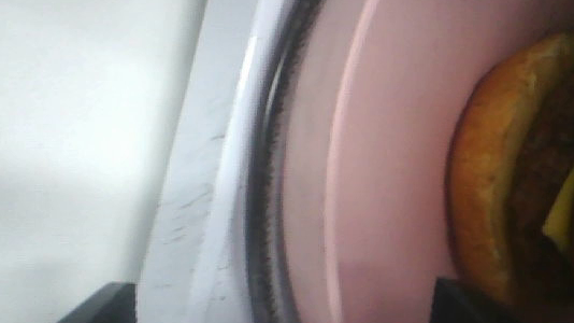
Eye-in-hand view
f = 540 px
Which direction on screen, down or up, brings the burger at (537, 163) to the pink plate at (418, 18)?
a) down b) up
b
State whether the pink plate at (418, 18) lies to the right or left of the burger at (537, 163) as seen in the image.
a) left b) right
a
